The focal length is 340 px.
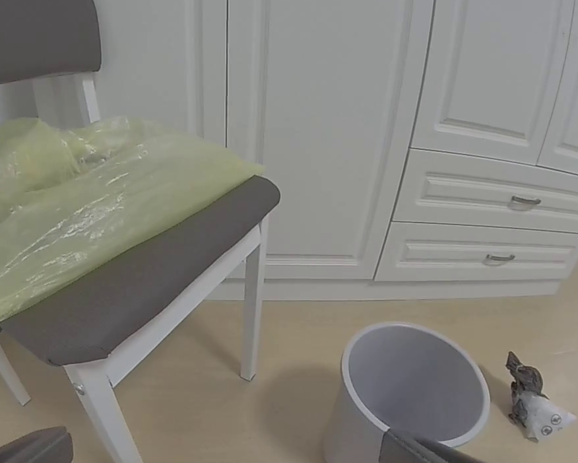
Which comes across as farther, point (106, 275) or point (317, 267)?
point (317, 267)

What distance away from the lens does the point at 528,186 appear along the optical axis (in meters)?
0.848

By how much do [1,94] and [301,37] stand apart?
72.6cm

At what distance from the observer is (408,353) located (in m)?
0.565

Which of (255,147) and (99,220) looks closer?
(99,220)

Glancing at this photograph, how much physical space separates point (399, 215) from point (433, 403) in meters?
0.443

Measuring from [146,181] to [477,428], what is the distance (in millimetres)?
507

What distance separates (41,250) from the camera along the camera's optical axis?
224 mm

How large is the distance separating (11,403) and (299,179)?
0.797 m

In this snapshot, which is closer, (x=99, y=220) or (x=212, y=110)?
(x=99, y=220)

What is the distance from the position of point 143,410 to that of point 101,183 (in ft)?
1.660

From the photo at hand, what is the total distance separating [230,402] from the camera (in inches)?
24.88

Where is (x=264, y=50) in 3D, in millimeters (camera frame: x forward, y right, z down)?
(608, -36, -340)

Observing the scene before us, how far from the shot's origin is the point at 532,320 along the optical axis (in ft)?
3.222

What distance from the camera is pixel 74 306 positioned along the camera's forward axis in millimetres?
220

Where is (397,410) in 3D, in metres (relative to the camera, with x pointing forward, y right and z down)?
(0.608, 0.222, 0.339)

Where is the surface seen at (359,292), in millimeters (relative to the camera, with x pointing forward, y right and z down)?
(956, 199, 167)

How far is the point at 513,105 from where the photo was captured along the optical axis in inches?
28.90

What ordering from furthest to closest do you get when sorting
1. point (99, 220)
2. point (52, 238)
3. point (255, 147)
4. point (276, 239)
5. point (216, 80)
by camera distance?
point (276, 239)
point (255, 147)
point (216, 80)
point (99, 220)
point (52, 238)

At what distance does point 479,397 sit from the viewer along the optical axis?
0.448 metres

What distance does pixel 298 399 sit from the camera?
662 mm

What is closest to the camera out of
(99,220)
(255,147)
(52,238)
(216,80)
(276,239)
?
(52,238)

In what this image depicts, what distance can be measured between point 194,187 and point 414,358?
466mm
